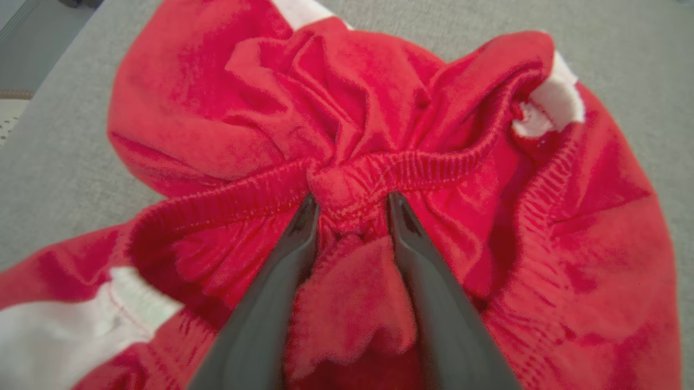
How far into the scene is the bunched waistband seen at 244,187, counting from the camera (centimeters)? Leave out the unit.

9.3

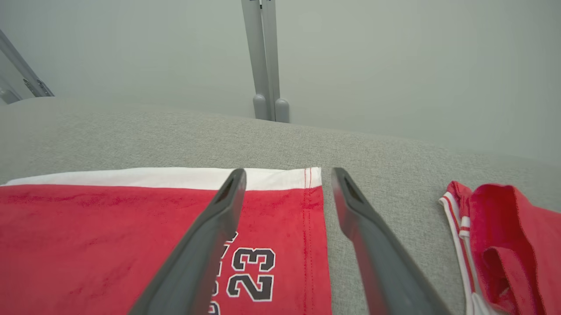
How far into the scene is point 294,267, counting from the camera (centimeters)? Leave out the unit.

16.3

